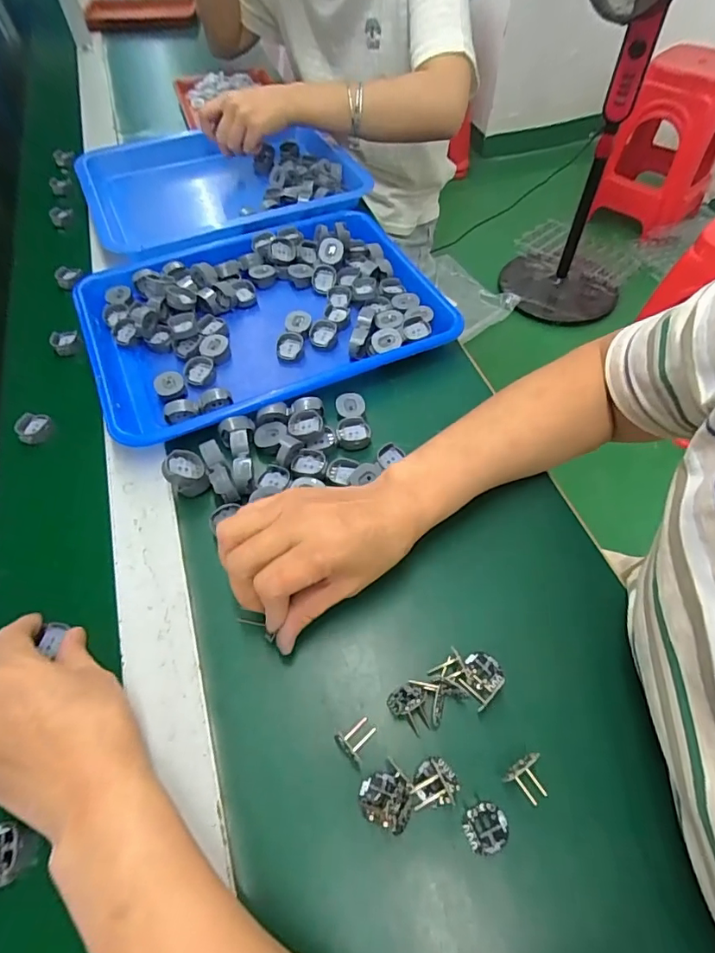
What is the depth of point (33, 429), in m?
0.434
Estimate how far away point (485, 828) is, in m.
0.270
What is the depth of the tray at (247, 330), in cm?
49.1
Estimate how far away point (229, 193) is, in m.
0.604
